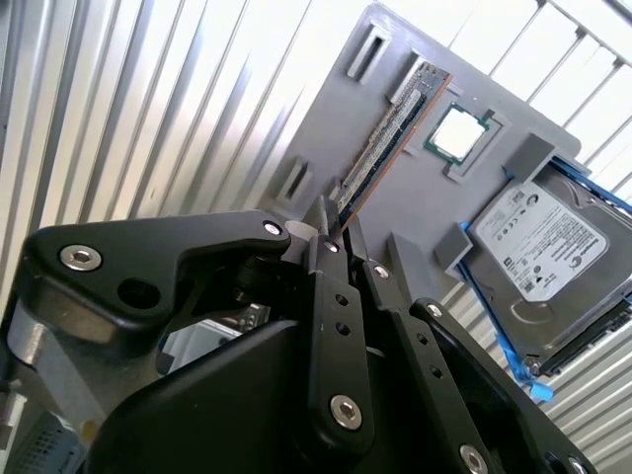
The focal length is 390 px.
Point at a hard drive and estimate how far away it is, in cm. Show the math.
Location: (549, 261)
Endpoints: (491, 309), (623, 211)
Span in the image = √((623 - 491)² + (309 - 211)²) = 164 px
True span ≈ 10.2 cm
Distance = focal length · true span / span in the image = 390 · 10.2 / 164 = 24.3 cm
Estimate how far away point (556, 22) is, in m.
0.275
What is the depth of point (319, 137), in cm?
31.5
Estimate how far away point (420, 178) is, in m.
0.329
